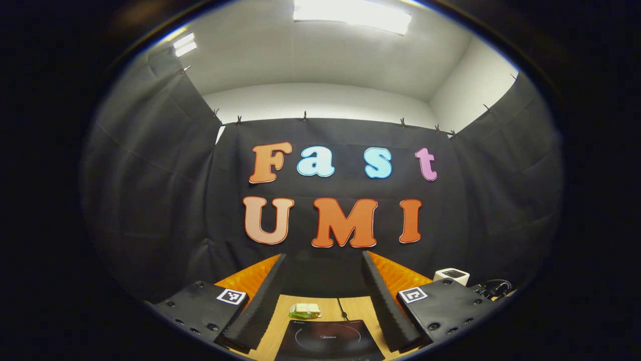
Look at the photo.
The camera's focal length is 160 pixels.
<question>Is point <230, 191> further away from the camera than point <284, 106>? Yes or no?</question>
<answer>no</answer>
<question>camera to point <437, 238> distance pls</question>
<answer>70.1 cm</answer>
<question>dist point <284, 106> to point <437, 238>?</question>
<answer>216.5 cm</answer>
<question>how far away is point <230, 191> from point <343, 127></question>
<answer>83.2 cm</answer>
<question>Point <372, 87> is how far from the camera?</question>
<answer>189.8 cm</answer>
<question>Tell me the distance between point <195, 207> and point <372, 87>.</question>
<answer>260.4 cm</answer>
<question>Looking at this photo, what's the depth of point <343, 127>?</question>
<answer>96.4 cm</answer>
